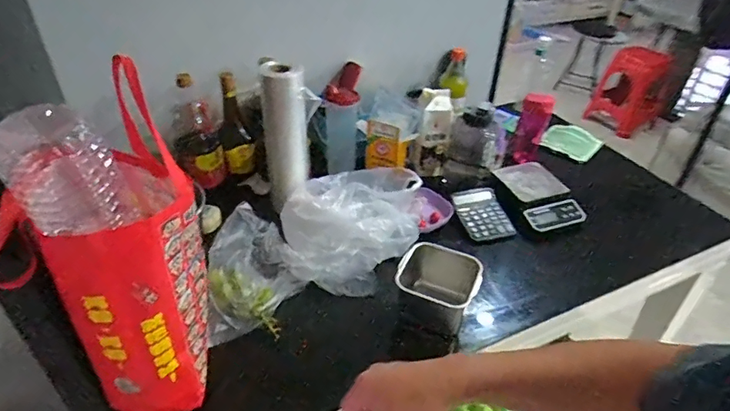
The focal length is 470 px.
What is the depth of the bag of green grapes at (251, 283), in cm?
91.9
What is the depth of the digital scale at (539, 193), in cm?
116.8
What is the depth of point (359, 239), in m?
0.958
